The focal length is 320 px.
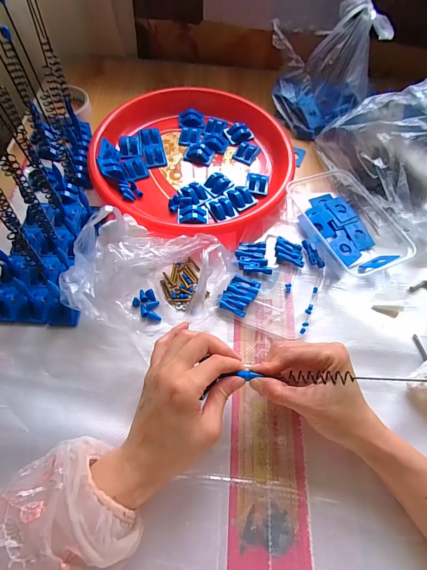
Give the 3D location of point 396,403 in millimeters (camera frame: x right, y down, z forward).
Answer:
(204, 132, 352)

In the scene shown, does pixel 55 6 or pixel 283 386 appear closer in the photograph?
pixel 283 386

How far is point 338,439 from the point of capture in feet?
0.938

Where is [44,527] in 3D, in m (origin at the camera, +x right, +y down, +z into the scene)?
(-0.114, 0.164, 0.213)

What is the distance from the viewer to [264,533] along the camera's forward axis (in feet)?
0.936

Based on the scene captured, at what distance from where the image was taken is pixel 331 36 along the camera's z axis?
47.7 centimetres

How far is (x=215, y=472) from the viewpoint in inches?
12.17

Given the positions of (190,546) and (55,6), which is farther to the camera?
(55,6)

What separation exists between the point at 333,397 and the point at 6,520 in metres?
0.268

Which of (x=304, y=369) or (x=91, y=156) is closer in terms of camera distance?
(x=304, y=369)

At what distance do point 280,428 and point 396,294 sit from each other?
0.232 metres

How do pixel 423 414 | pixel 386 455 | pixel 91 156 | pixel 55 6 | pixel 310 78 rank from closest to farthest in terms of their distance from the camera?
pixel 386 455 < pixel 423 414 < pixel 91 156 < pixel 310 78 < pixel 55 6

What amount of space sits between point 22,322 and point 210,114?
0.451 meters

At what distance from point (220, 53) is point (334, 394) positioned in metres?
0.698

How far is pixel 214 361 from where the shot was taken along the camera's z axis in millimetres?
282

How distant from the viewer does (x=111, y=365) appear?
0.354 metres

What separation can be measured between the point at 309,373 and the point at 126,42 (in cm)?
71.6

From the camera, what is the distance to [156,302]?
0.391 metres

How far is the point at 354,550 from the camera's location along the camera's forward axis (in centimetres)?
28.6

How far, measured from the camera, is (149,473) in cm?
25.7

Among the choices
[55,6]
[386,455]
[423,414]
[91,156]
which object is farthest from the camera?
[55,6]

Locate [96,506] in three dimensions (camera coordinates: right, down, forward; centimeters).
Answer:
(-8.6, 16.4, 23.4)

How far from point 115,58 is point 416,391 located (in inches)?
31.31
